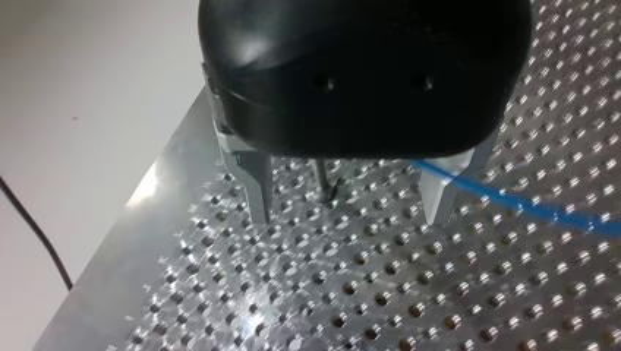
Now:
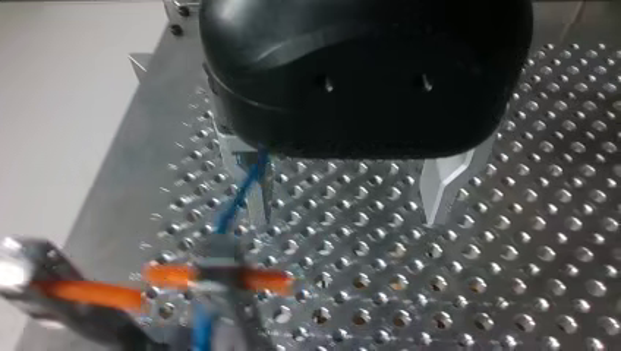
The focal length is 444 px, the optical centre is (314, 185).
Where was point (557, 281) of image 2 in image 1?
[562, 138]
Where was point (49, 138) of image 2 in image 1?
out of view
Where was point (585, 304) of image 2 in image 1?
[577, 156]
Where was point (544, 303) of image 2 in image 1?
[544, 149]
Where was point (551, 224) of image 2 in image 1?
[577, 101]
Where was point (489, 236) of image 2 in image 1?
[522, 101]
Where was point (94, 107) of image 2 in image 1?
out of view
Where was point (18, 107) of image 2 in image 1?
out of view
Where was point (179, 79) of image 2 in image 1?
out of view
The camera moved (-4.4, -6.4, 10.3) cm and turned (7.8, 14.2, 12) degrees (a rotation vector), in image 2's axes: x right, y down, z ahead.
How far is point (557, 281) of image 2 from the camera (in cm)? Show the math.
Same point in image 1: (562, 138)
Lens distortion: small
Corrected for the turn = (562, 138) rotated by (-7.8, -14.2, -12) degrees = (424, 166)
Shift in x = 424 - 557 = -133 px
Pixels from centre = 424 - 314 = 110 px
Depth = (focal length * move right - pixels from centre * move ahead) / shift = (444 * (-4.4) - 110 * 10.3) / (-133) = (-1953.6 - 1133) / (-133) = -3086.6 / (-133) = 23.2 cm
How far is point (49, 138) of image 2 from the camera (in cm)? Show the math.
Same point in image 1: out of view, so can't triangulate
Depth by eye ≈ 33.9 cm
